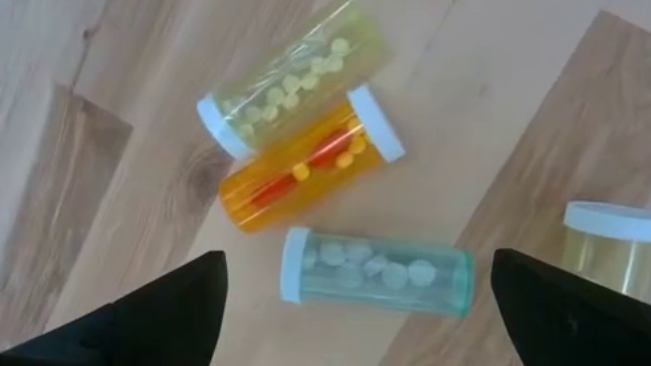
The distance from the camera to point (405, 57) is 154mm.
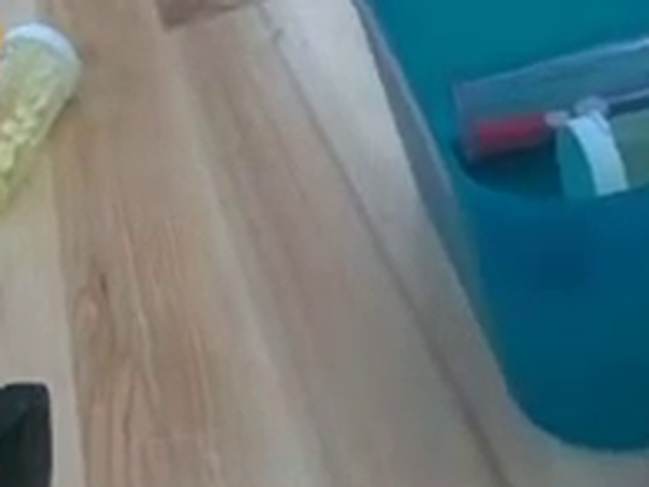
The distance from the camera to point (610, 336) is 176mm.
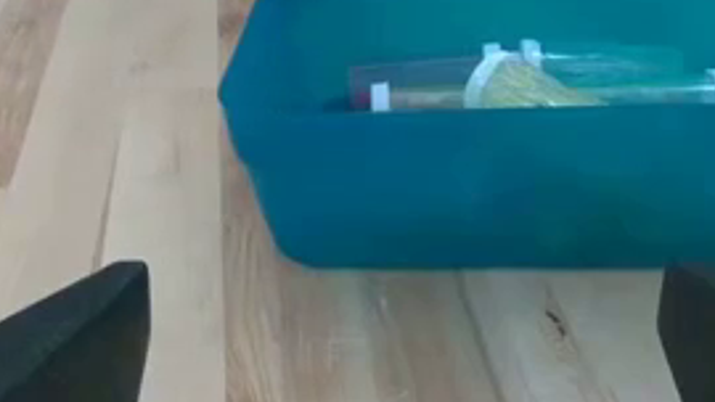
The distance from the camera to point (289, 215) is 280mm.
